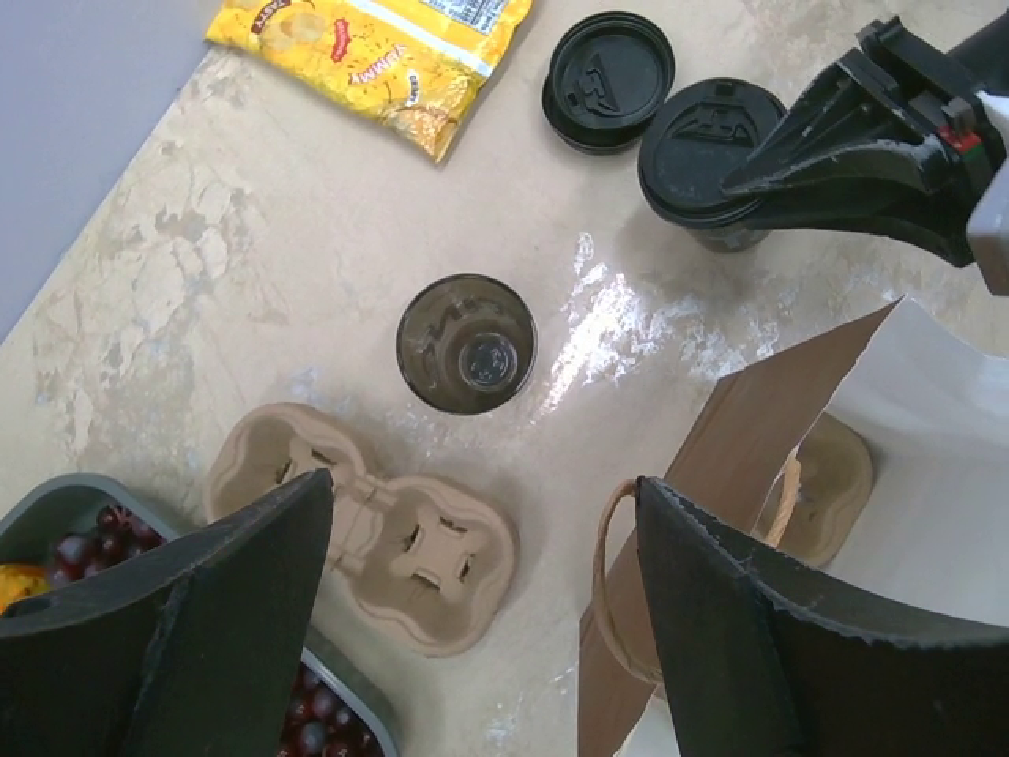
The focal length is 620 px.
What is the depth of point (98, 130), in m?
0.492
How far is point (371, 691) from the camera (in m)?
0.455
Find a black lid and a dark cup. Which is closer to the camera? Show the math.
Black lid: pixel (710, 126), depth ≈ 35.8 cm
Dark cup: pixel (467, 330), depth ≈ 46.8 cm
Comparison: 35.8 < 46.8
Closer to the camera: black lid
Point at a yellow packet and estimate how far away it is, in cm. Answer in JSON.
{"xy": [407, 63], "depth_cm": 48.1}
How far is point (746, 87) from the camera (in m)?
0.354
